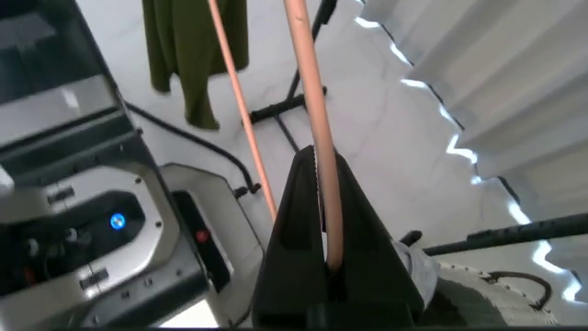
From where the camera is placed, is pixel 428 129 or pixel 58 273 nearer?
pixel 58 273

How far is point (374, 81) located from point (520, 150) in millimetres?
674

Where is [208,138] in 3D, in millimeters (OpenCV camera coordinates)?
(-316, -105, 1133)

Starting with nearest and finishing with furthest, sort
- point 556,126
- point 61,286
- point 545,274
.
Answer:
point 61,286, point 556,126, point 545,274

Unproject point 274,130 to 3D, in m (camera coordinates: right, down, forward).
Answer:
(-0.069, -0.146, 1.215)

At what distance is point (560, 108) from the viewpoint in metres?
1.012

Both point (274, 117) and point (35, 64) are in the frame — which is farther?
point (274, 117)

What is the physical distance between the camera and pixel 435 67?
136.9cm

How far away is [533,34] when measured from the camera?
1010mm

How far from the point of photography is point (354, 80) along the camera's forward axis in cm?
141.0

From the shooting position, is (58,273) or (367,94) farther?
(367,94)

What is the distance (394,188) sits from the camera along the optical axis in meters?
1.250

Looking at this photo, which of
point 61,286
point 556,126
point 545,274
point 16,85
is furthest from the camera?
point 545,274

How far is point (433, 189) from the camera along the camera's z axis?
128.9cm

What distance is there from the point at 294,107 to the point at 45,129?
3.256 feet

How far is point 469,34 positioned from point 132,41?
1368mm

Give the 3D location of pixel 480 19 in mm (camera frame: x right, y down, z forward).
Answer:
(728, -563, 1127)

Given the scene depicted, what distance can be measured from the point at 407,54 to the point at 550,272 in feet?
3.873

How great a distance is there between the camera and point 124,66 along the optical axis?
3.808ft

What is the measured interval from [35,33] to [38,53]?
0.103ft

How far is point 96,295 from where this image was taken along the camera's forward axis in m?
0.316

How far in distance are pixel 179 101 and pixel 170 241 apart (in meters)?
0.922

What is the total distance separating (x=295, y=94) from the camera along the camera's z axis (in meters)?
1.277
